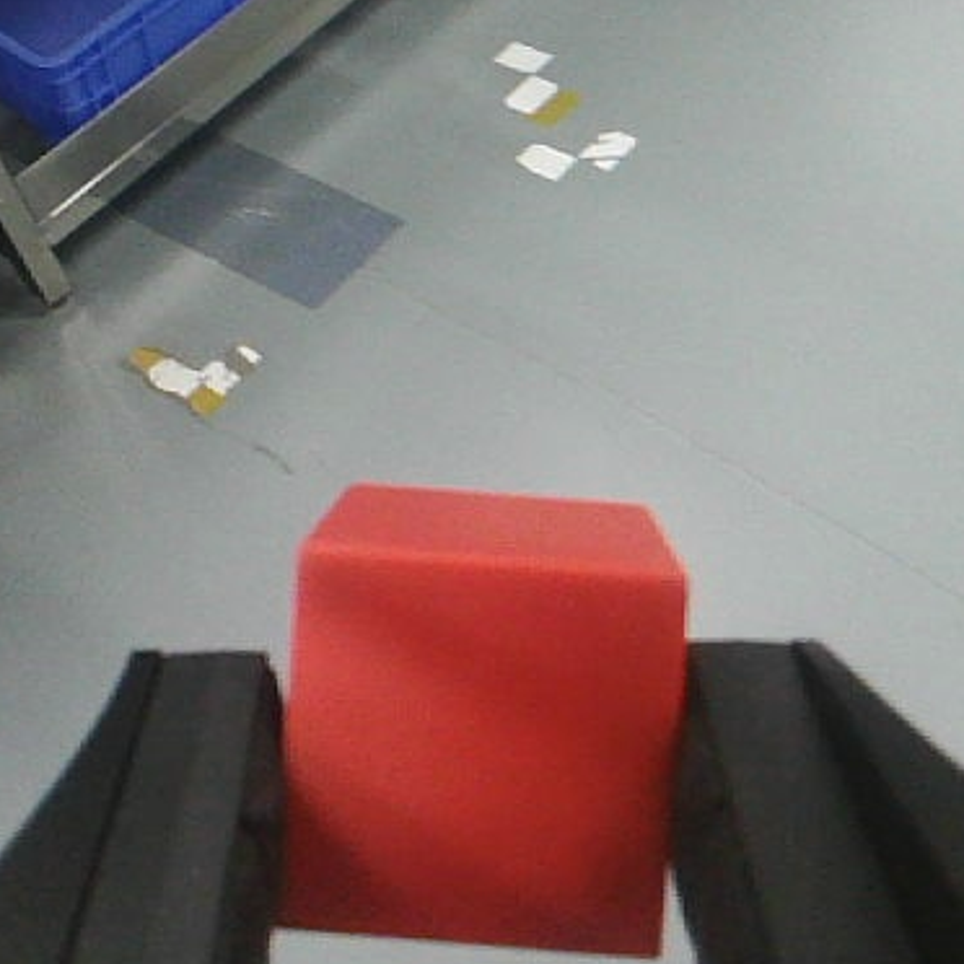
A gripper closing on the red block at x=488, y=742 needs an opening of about 3.1 cm.
